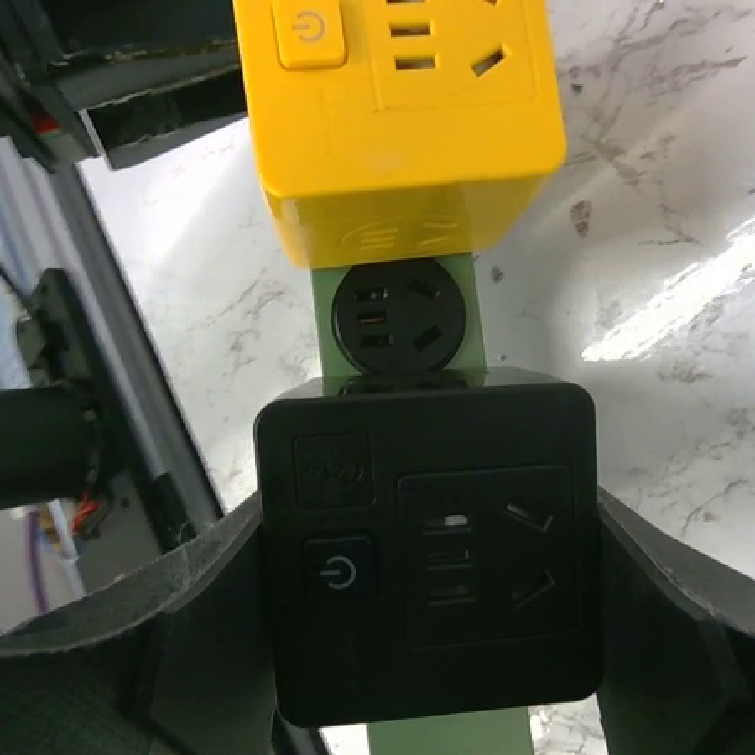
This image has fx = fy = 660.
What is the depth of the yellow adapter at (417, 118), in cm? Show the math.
Real size: about 5.1 cm
Opposite edges: (252, 137), (559, 102)
Size in pixels = sqrt((559 - 252)^2 + (137 - 102)^2) = 309 px
Depth = focal length * real size / size in pixels = 660 * 5.1 / 309 = 10.9 cm
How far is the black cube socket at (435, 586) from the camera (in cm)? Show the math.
Real size: about 5.9 cm
Opposite edges: (421, 382), (445, 713)
Size in pixels = sqrt((445 - 421)^2 + (713 - 382)^2) = 332 px
Depth = focal length * real size / size in pixels = 660 * 5.9 / 332 = 11.7 cm
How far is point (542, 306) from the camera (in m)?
0.21
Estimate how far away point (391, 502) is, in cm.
11.2
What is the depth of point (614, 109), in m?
0.19
